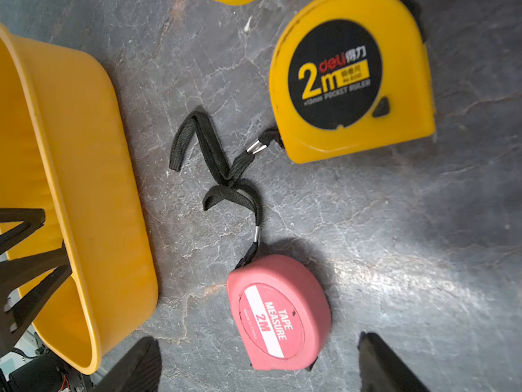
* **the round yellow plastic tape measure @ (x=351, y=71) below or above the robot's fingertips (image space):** above
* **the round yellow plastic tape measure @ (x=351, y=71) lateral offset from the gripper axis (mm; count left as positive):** -33
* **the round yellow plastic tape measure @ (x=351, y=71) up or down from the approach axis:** up
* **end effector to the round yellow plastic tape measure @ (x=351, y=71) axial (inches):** 1.8
